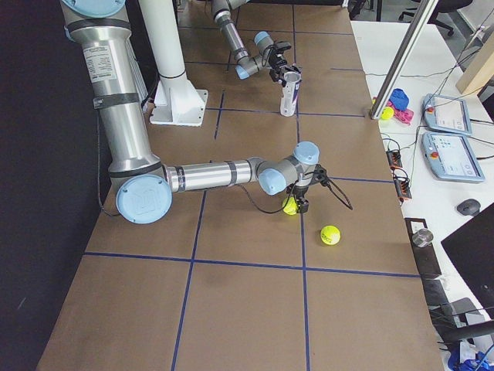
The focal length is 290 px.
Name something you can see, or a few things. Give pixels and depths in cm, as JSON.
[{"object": "yellow tennis ball", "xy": [330, 234], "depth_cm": 101.9}, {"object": "silver metal cup", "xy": [422, 237], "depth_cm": 108.8}, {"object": "aluminium frame post", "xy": [417, 28], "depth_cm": 105.9}, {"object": "yellow ball on desk", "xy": [387, 114], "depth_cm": 154.9}, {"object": "black computer mouse", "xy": [469, 206], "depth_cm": 124.8}, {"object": "blue cloth", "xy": [398, 97], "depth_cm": 168.1}]
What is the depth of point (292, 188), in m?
0.979
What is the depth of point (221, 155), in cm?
130.5
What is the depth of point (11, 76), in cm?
74.4
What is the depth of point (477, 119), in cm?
159.6
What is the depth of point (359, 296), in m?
0.954
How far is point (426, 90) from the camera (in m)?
1.734
